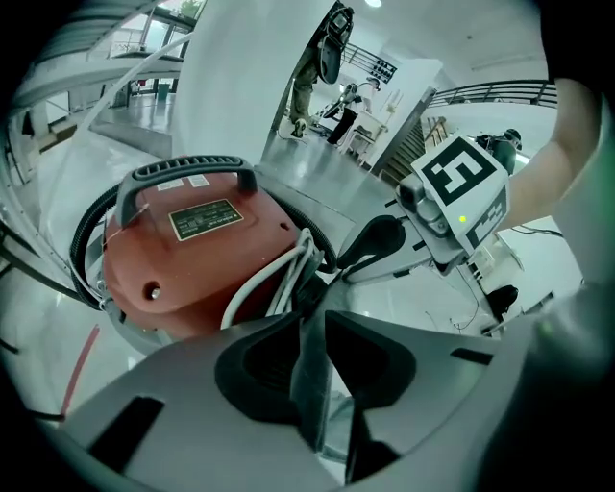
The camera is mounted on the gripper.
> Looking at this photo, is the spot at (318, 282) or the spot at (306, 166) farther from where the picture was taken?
I think the spot at (306, 166).
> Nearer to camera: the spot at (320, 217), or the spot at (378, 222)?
Going with the spot at (378, 222).
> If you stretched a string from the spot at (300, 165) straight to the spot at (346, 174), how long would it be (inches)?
Somewhere around 18.7 in.
